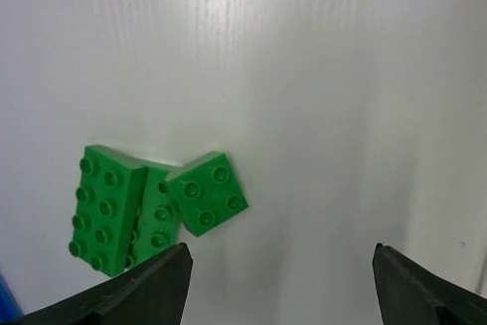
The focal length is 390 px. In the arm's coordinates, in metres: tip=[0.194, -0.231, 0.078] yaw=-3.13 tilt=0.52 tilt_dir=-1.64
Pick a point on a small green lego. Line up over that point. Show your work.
Small green lego: at (153, 235)
Going straight down, the gripper lands at: (279, 194)
Error right in the image ≈ -0.068 m
Error up in the image ≈ -0.016 m
Image right, in the arm's axes = (cos(yaw), sin(yaw)) = (cos(-3.13), sin(-3.13)) = (-1.000, -0.012)
Image up, in the arm's axes = (-sin(yaw), cos(yaw)) = (0.012, -1.000)
Move = error right × image right + error up × image up = -0.068 × (-1.000, -0.012) + (-0.016) × (0.012, -1.000) = (0.068, 0.017) m
Goal = tip + move = (0.194, -0.231) + (0.068, 0.017) = (0.262, -0.214) m
Length of the move = √(0.068² + 0.017²) = 0.070 m
Lined up before moving (within 0.02 m)? 0.070 ≥ 0.02, so no
